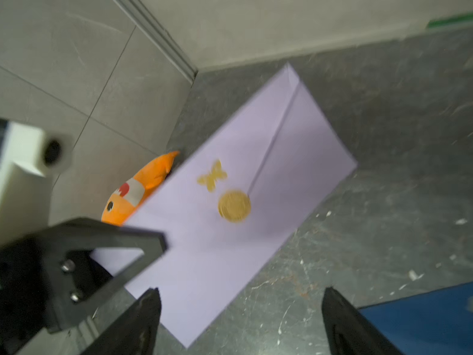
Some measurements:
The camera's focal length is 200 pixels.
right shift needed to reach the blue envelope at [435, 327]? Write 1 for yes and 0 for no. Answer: 1
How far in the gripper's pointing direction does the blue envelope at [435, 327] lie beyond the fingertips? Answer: 6.6 centimetres
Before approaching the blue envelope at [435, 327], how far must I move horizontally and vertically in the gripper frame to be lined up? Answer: right by 19.9 centimetres and down by 13.3 centimetres
